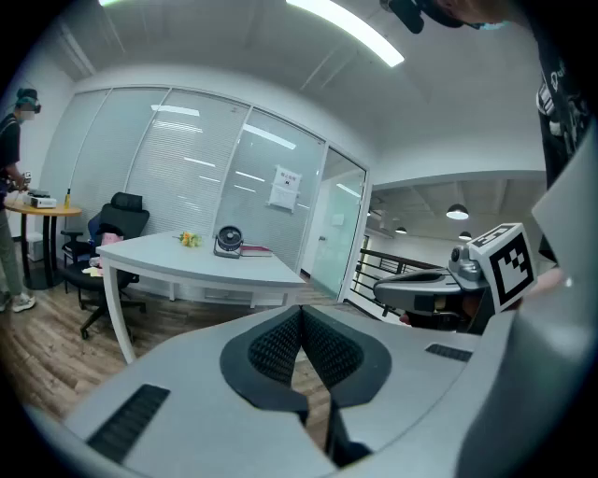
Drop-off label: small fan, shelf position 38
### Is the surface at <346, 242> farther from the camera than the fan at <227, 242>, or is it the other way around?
surface at <346, 242>

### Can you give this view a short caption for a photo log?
A gripper's view of an office with a white table, frosted glass walls and a wooden floor.

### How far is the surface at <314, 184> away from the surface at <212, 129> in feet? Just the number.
4.7

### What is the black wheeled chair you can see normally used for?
Sitting on at a desk

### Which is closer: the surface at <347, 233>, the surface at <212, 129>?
surface at <212, 129>

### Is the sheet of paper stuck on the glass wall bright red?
No, it's white

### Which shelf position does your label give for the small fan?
The label gives shelf position 38 for the small fan.

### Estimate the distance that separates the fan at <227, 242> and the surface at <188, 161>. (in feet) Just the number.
3.8

